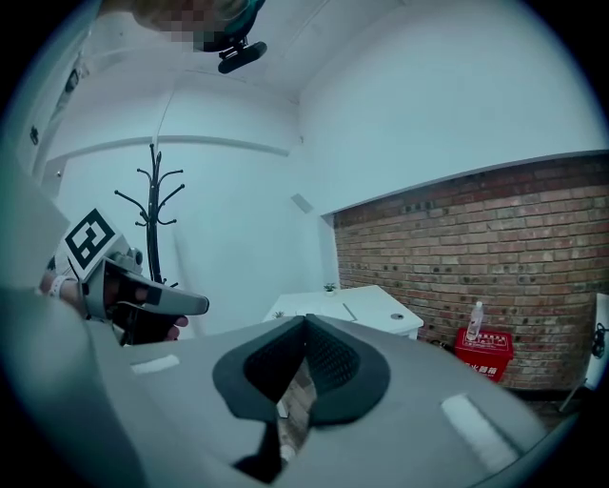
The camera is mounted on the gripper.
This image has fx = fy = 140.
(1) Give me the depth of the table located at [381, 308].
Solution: 70.4 cm.
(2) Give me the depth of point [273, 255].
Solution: 125.0 cm.
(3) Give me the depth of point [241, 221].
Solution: 112.2 cm.
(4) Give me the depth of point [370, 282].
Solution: 113.3 cm.
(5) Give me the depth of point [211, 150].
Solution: 100.2 cm.
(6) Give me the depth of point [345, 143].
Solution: 101.6 cm.
